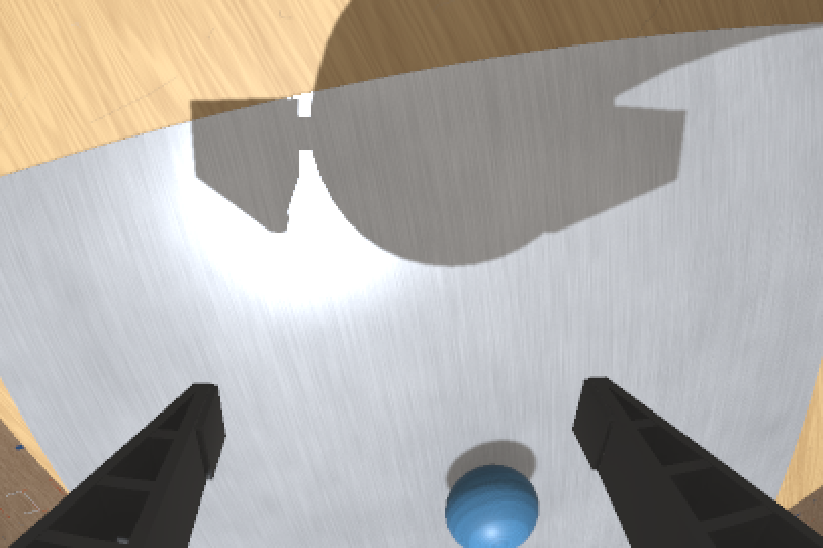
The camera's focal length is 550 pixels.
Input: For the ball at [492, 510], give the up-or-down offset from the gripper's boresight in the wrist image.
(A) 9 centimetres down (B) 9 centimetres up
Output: A
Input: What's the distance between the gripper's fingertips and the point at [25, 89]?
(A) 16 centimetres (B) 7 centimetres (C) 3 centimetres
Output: A
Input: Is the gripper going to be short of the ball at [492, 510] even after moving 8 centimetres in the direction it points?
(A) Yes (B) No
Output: B
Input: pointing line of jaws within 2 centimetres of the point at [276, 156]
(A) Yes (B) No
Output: B
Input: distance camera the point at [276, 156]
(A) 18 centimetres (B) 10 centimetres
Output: A
